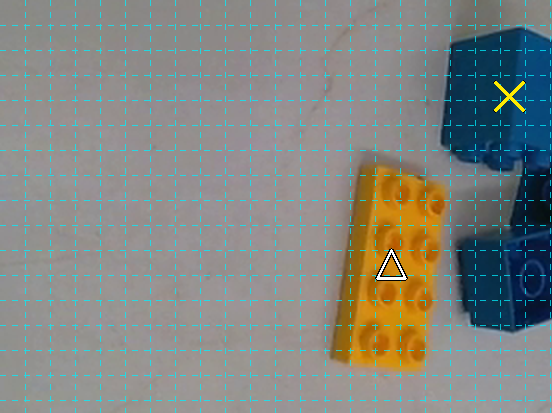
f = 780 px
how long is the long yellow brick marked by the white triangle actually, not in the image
62 mm
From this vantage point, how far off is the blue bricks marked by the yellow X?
257 mm
